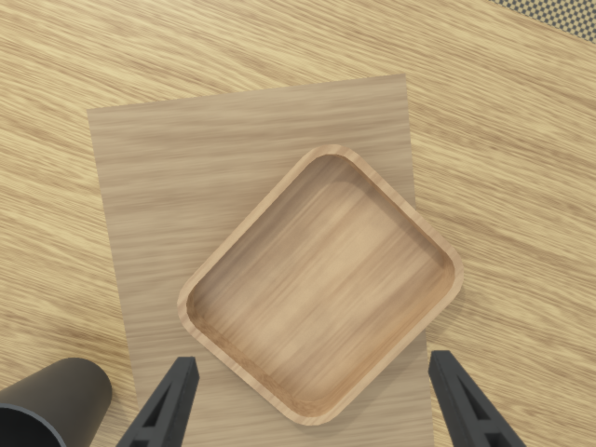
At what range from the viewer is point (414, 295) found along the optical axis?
344 mm

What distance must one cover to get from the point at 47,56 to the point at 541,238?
0.441 m

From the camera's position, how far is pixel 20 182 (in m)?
0.327

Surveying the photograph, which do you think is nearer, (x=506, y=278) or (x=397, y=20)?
(x=397, y=20)

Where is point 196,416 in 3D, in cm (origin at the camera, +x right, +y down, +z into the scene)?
(-9.2, 17.5, 35.5)

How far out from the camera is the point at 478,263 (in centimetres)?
34.6

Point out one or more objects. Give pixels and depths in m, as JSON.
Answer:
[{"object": "cup", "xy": [56, 403], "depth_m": 0.274}, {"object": "tray", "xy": [320, 286], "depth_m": 0.341}]

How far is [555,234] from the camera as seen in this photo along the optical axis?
13.56 inches

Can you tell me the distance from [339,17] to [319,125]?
0.087 meters

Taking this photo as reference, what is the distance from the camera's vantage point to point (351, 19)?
1.045ft

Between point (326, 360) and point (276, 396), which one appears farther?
point (326, 360)

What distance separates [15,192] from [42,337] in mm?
127

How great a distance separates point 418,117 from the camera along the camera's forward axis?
0.329m

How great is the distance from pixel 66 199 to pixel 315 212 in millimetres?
209

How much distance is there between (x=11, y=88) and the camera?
318mm

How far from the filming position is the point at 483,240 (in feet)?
1.127

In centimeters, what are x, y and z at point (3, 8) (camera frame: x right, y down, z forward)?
(-23.3, -17.0, 31.1)
